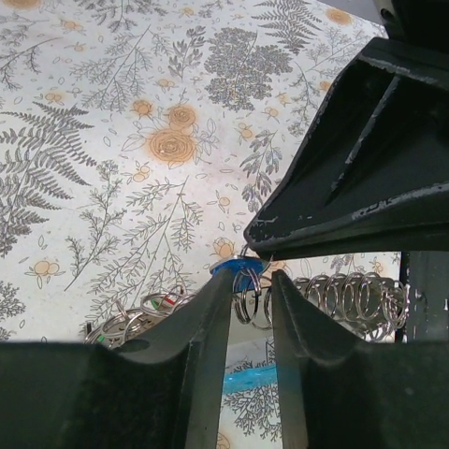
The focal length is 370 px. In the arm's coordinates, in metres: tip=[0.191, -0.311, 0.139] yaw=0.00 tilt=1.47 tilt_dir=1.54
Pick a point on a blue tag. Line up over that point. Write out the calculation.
Blue tag: pixel (236, 264)
Where the gripper would land: (249, 274)
Offset right in the image ≈ -0.004 m
Offset up in the image ≈ 0.007 m
Image right, in the arm's axes = (cos(yaw), sin(yaw)) = (cos(0.00), sin(0.00)) = (1.000, 0.000)
Image up, in the arm's axes = (-sin(yaw), cos(yaw)) = (0.000, 1.000)
Move = offset right × image right + offset up × image up = -0.004 × (1.000, 0.000) + 0.007 × (0.000, 1.000) = (-0.004, 0.007) m
Target = tip + move = (0.191, -0.311) + (-0.004, 0.007) = (0.187, -0.304) m
Distance to move = √((-0.004)² + 0.007²) = 0.008 m
Lined up before the move (within 0.02 m)? 0.008 < 0.02, so yes
